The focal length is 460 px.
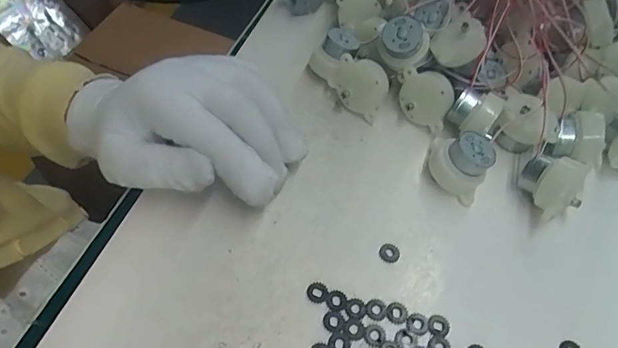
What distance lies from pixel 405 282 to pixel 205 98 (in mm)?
141

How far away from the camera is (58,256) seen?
0.352 meters

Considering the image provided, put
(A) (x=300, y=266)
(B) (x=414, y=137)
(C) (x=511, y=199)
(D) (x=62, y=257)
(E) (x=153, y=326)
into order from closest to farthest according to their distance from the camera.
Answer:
(E) (x=153, y=326) → (A) (x=300, y=266) → (C) (x=511, y=199) → (B) (x=414, y=137) → (D) (x=62, y=257)

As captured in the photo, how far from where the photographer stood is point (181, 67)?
0.252 m

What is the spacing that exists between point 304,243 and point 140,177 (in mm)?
91

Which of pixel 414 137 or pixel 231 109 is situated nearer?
pixel 231 109

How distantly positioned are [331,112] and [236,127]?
0.087 m

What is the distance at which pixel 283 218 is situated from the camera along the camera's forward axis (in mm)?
255

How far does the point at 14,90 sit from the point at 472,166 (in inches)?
11.80

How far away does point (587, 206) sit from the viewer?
10.49 inches

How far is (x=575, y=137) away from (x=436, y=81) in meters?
0.093

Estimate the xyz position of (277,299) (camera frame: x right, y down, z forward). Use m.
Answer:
(-0.016, 0.062, 0.229)

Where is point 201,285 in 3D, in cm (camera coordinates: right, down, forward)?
(-5.3, 5.4, 22.6)

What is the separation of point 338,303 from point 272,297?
33 millimetres

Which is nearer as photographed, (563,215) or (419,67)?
(563,215)

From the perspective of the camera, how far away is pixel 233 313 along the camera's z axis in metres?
0.222

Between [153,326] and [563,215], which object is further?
[563,215]

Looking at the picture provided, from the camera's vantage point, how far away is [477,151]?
0.257 meters

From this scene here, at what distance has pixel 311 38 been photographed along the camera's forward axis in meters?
0.373

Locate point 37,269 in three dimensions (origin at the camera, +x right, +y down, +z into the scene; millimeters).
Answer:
(-197, 69, 336)

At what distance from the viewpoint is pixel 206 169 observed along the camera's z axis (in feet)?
0.738

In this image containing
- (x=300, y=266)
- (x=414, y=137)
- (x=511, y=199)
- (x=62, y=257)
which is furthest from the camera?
(x=62, y=257)

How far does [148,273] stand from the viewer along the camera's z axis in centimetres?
22.5
